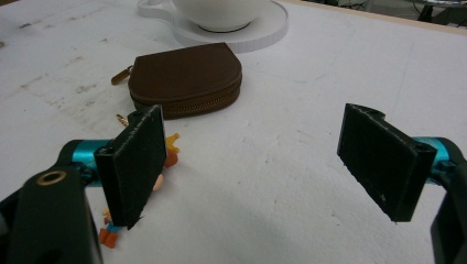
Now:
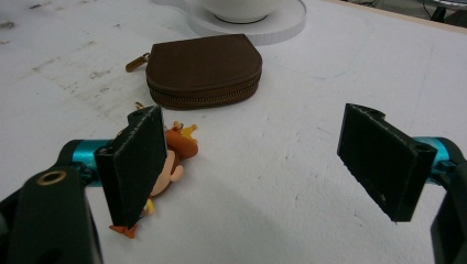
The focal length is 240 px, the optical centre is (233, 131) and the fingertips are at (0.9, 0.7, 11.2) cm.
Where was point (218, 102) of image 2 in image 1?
[200, 111]
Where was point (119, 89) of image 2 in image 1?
[104, 102]
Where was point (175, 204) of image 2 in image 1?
[156, 212]
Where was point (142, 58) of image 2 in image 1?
[127, 71]
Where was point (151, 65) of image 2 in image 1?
[133, 77]
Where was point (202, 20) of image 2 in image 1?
[186, 31]
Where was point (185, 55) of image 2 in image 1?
[167, 66]
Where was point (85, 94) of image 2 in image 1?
[71, 108]
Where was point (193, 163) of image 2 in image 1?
[174, 171]
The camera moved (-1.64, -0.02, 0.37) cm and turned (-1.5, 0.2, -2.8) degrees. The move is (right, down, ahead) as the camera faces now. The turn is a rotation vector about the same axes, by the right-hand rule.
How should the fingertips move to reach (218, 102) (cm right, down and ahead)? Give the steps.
Match in image 1: (200, 111)
Lens distortion: small
Without the rotation = (200, 111) rotated by (1.5, -0.2, 2.8) degrees = (200, 103)
Parallax in x = 200 − 218 = -18 px
Pixels from centre = 200 − 233 = -33 px
Depth = (focal length × move right − pixels from centre × move ahead) ÷ parallax = (240 × (-1.64) − (-33) × 0.37) ÷ (-18) = (-393.6 − (-12.21)) ÷ (-18) = -381.39 ÷ (-18) = 21.2 cm
Right of the camera = (x − centre x) × depth ÷ focal length = (218 − 233) × 21.2 ÷ 240 = -1.3 cm
Down from the camera = (y − centre y) × depth ÷ focal length = (102 − 131) × 21.2 ÷ 240 = -2.6 cm
From the fingertips = (right, down, depth) − fingertips = (-1.3, -2.6, 21.2) − (0.9, 0.7, 11.2) = (-2.2, -3.3, 10.0) cm
Between the fingers? no
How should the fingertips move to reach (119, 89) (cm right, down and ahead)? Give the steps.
Match in image 1: (104, 102)
Lens distortion: small
Without the rotation = (104, 102) rotated by (1.5, -0.2, 2.8) degrees = (104, 89)
Parallax in x = 104 − 119 = -15 px
Pixels from centre = 104 − 233 = -129 px
Depth = (focal length × move right − pixels from centre × move ahead) ÷ parallax = (240 × (-1.64) − (-129) × 0.37) ÷ (-15) = (-393.6 − (-47.73)) ÷ (-15) = -345.87 ÷ (-15) = 23.1 cm
Right of the camera = (x − centre x) × depth ÷ focal length = (119 − 233) × 23.1 ÷ 240 = -11.0 cm
Down from the camera = (y − centre y) × depth ÷ focal length = (89 − 131) × 23.1 ÷ 240 = -4.0 cm
From the fingertips = (right, down, depth) − fingertips = (-11.0, -4.0, 23.1) − (0.9, 0.7, 11.2) = (-11.9, -4.7, 11.9) cm
Between the fingers? no
